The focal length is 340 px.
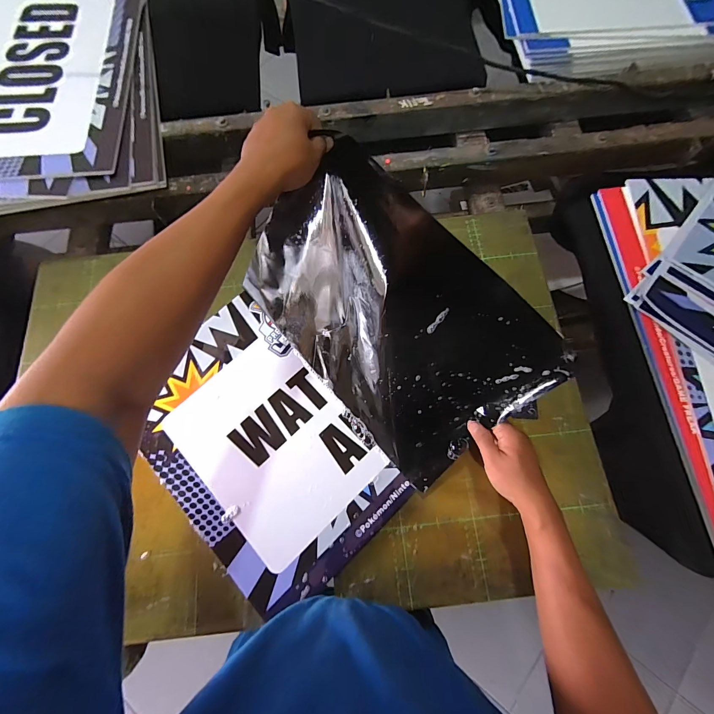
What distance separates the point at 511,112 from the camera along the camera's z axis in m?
0.661

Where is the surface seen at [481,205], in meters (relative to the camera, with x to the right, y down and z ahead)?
(0.238, -0.289, 0.642)

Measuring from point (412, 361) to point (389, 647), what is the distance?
0.288 metres

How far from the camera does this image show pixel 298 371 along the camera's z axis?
53.3 centimetres

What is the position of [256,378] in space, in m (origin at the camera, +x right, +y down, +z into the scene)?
(-0.158, 0.034, 0.529)

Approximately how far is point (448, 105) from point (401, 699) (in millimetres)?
840

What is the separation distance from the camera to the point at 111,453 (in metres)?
0.206

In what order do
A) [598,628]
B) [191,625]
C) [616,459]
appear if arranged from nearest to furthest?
[598,628], [191,625], [616,459]

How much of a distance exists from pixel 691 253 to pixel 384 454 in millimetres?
597

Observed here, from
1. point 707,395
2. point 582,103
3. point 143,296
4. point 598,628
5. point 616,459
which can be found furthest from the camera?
point 582,103

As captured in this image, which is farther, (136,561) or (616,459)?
(616,459)

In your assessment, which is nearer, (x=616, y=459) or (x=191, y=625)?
(x=191, y=625)

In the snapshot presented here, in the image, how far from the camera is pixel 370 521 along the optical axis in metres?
0.464

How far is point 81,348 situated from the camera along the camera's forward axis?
21.2 centimetres

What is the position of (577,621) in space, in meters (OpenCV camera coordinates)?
(0.214, 0.256, 0.325)

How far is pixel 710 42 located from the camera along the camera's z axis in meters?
0.630

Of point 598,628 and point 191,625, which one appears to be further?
point 191,625

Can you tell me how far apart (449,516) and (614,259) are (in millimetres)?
511

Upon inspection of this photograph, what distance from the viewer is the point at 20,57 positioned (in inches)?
24.35

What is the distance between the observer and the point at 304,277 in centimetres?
49.1

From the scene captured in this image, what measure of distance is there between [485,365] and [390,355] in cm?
11.9

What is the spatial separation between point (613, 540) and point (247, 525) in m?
0.502

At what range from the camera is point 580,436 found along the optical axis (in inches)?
19.54
